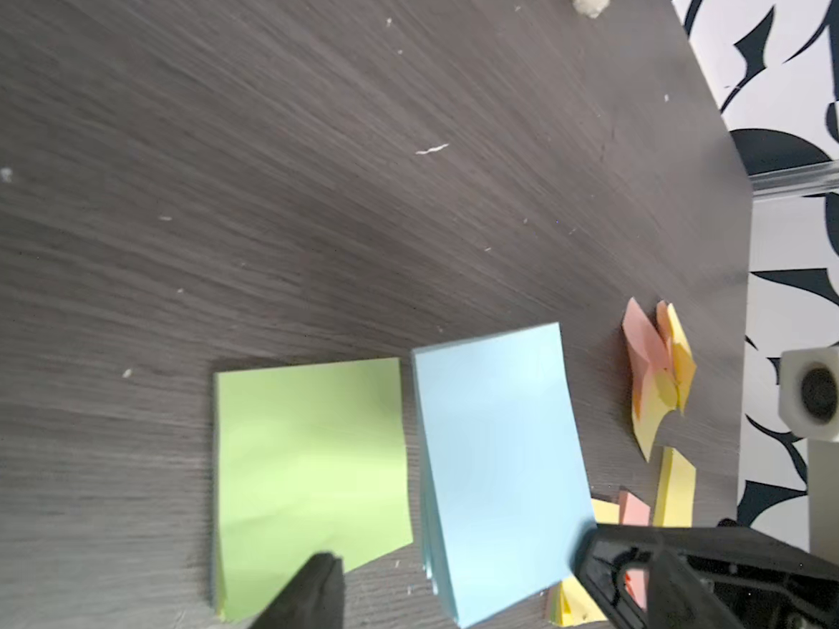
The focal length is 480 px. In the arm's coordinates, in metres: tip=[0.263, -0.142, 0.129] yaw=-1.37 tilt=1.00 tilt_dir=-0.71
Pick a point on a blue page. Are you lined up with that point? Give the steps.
Blue page: at (506, 497)
Where the gripper would land, going straight down: (241, 487)
Gap right in the picture ~ 0.045 m
Gap up in the picture ~ 0.000 m
Picture right, in the arm's axes = (cos(yaw), sin(yaw)) = (cos(-1.37), sin(-1.37)) = (0.199, -0.980)
Picture up, in the arm's axes = (-sin(yaw), cos(yaw)) = (0.980, 0.199)
Move = gap right * picture right + gap up * picture up = 0.045 * (0.199, -0.980) + 0.000 * (0.980, 0.199) = (0.009, -0.044) m
Goal = tip + move = (0.263, -0.142) + (0.009, -0.044) = (0.272, -0.186) m
Length of the move = sqrt(0.009**2 + (-0.044)**2) = 0.045 m
Lined up (within 0.02 m)? 0.045 >= 0.02, so no
